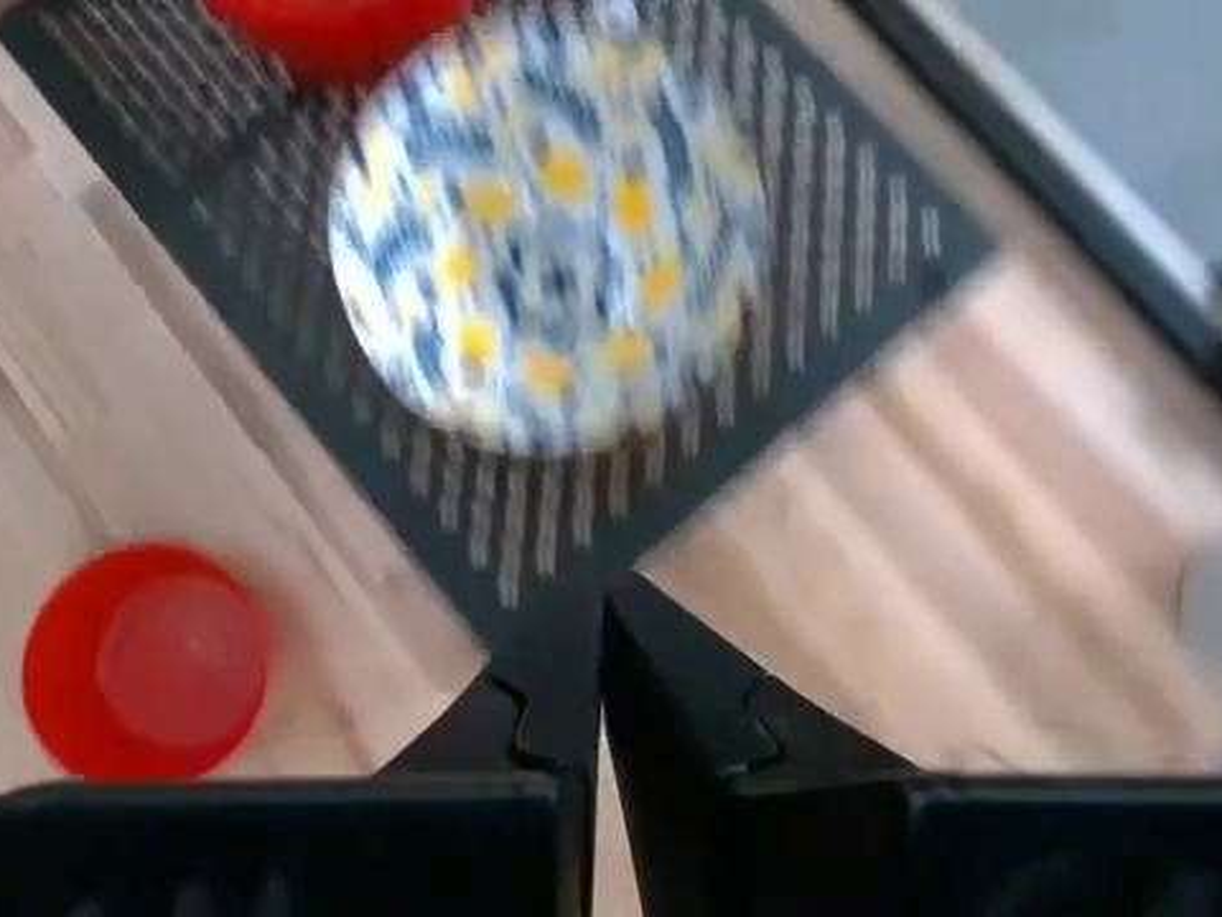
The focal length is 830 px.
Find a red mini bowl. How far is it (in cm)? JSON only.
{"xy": [146, 648], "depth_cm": 43.0}
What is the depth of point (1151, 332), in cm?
43.0
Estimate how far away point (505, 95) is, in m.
0.241
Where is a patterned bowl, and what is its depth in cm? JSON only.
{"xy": [548, 199], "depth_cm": 24.4}
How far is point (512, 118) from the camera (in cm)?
24.5
